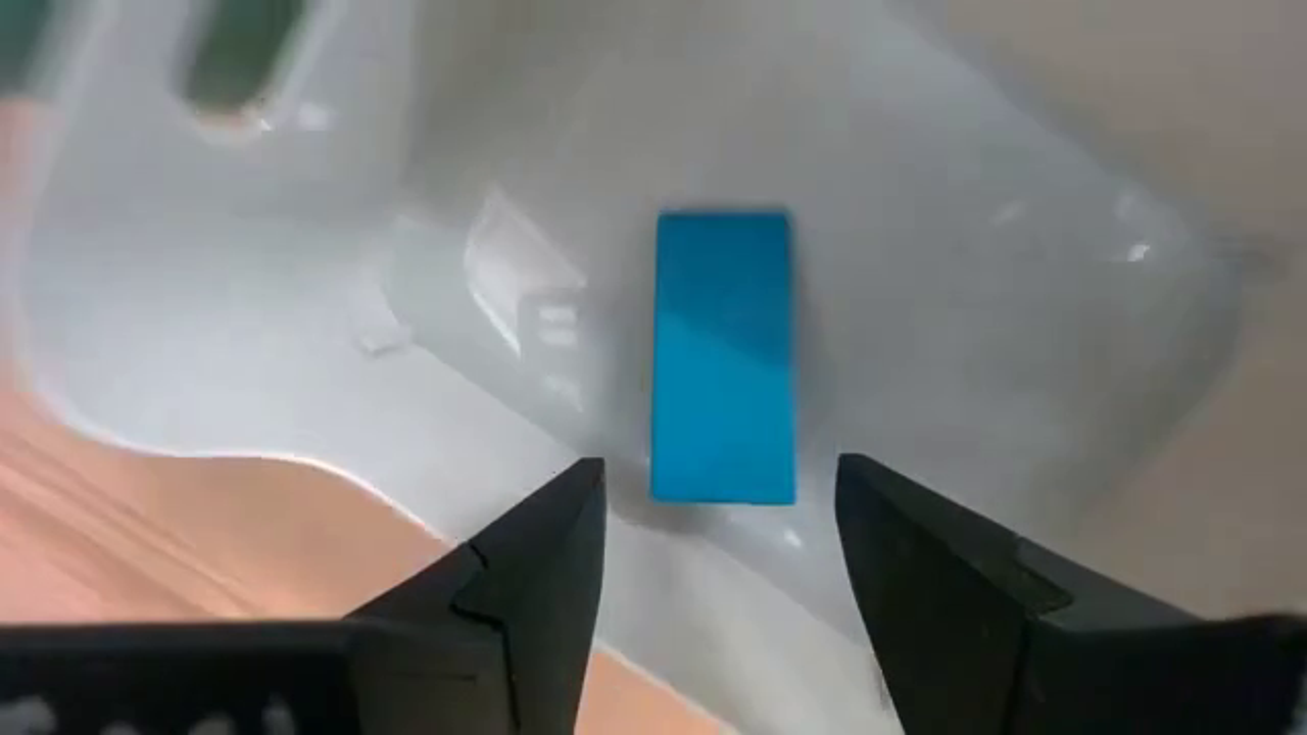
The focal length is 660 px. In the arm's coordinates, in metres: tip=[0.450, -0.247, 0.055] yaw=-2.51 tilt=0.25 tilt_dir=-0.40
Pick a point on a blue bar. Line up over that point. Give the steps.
Blue bar: pixel (725, 354)
Spot straight below the gripper: (736, 442)
Error right in the picture ≈ -0.003 m
Error up in the picture ≈ 0.017 m
Picture right, in the arm's axes = (cos(yaw), sin(yaw)) = (cos(-2.51), sin(-2.51)) = (-0.807, -0.590)
Picture up, in the arm's axes = (-sin(yaw), cos(yaw)) = (0.590, -0.807)
Move = error right × picture right + error up × picture up = -0.003 × (-0.807, -0.590) + 0.017 × (0.590, -0.807) = (0.012, -0.012) m
New position = tip + move = (0.450, -0.247) + (0.012, -0.012) = (0.462, -0.259) m
Distance to move = √(0.012² + (-0.012)²) = 0.017 m
Already lined up (within 0.02 m)? 0.017 < 0.02, so yes
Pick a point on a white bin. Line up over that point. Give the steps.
White bin: pixel (1022, 246)
Spot straight below the gripper: (736, 442)
Error right in the picture ≈ 0.061 m
Error up in the picture ≈ 0.040 m
Picture right, in the arm's axes = (cos(yaw), sin(yaw)) = (cos(-2.51), sin(-2.51)) = (-0.807, -0.590)
Picture up, in the arm's axes = (-sin(yaw), cos(yaw)) = (0.590, -0.807)
Move = error right × picture right + error up × picture up = 0.061 × (-0.807, -0.590) + 0.040 × (0.590, -0.807) = (-0.026, -0.068) m
New position = tip + move = (0.450, -0.247) + (-0.026, -0.068) = (0.424, -0.315) m
Distance to move = √((-0.026)² + (-0.068)²) = 0.073 m
Already lined up (within 0.02 m)? 0.073 ≥ 0.02, so no
